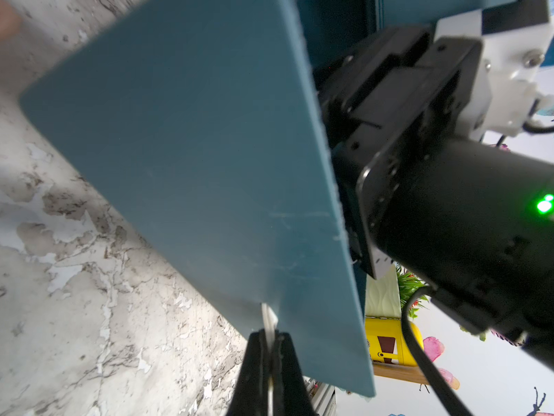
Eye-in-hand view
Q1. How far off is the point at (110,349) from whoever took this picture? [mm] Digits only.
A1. 123

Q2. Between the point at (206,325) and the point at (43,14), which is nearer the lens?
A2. point at (43,14)

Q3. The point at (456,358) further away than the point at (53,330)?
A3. Yes.

